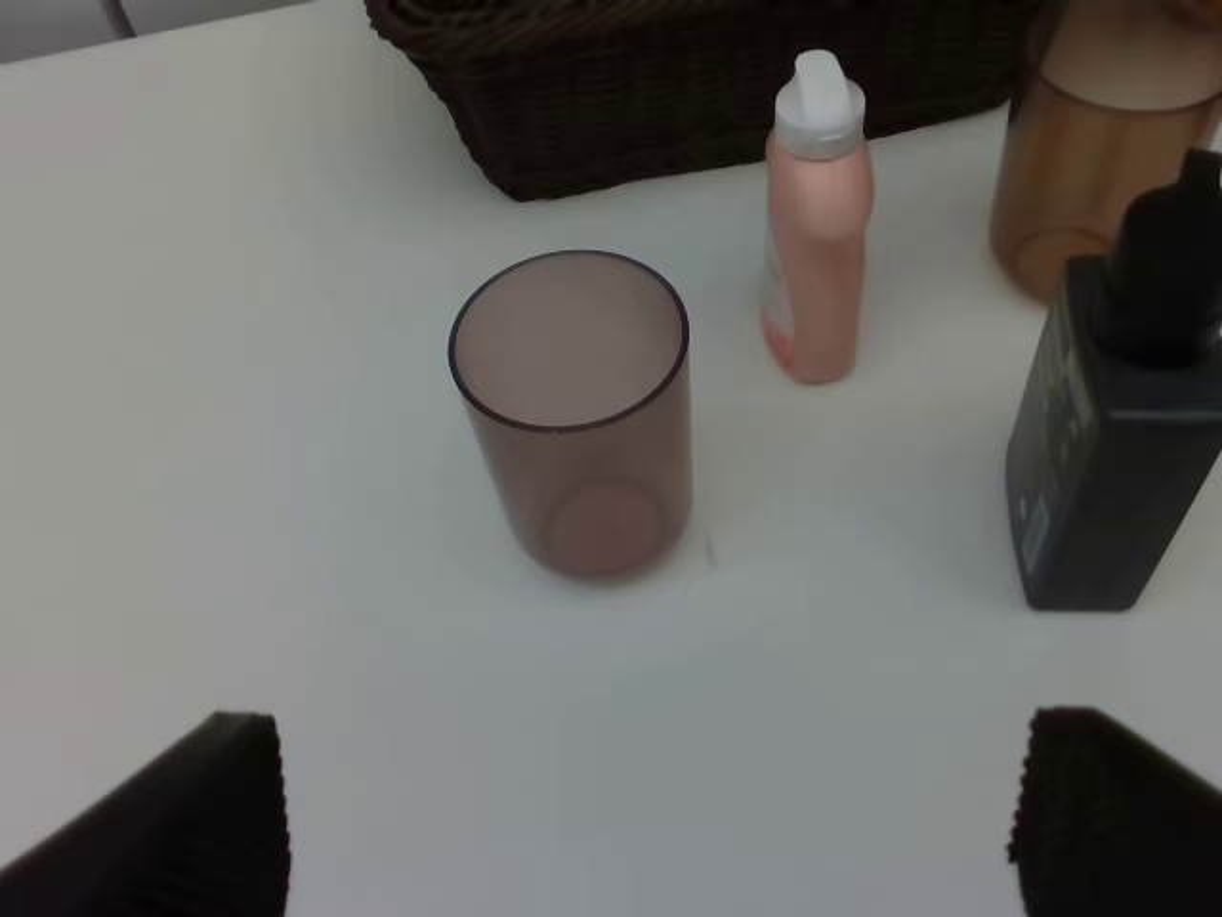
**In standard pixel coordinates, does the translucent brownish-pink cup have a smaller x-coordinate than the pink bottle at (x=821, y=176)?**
Yes

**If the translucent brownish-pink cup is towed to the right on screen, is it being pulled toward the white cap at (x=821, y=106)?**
Yes

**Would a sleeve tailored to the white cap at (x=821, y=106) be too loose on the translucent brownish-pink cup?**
No

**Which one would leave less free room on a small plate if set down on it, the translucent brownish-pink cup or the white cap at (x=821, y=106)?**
The translucent brownish-pink cup

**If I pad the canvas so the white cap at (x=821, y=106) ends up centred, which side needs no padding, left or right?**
Left

